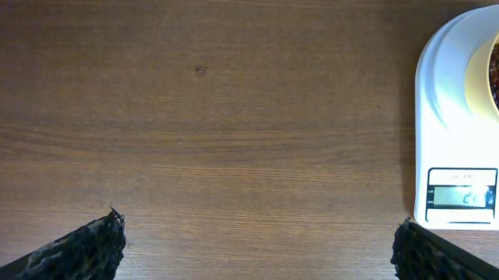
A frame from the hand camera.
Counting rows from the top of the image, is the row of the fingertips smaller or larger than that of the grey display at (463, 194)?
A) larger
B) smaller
A) larger
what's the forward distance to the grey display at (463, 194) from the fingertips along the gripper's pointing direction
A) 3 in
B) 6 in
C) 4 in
B) 6 in
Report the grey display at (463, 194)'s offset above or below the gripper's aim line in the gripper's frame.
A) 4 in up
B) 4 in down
B) 4 in down
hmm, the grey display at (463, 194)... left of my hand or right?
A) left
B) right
B) right
